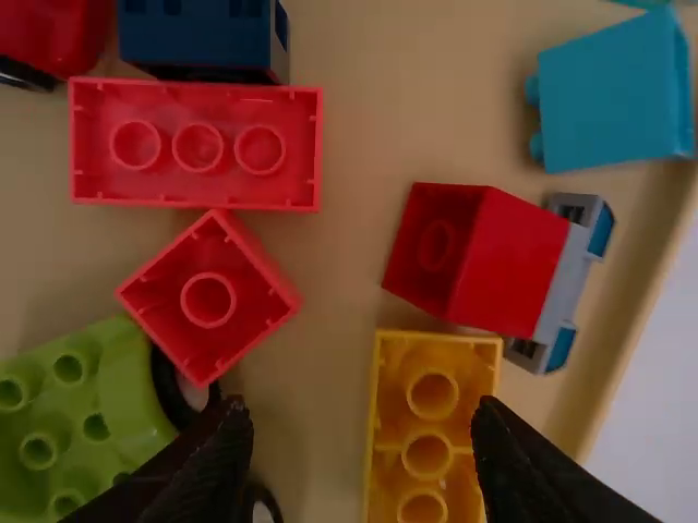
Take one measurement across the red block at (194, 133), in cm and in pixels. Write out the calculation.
Actual size: about 3.1 cm
Edge pixels: (192, 206), (197, 82)
Size in the image = sqrt((197 - 192)^2 + (206 - 82)^2) = 124 px
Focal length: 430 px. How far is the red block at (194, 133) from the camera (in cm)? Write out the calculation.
Distance = focal length * actual size / size in the image = 430 * 3.1 / 124 = 10.8 cm
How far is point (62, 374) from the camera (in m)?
0.11
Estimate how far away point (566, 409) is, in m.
0.13
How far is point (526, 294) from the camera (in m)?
0.10
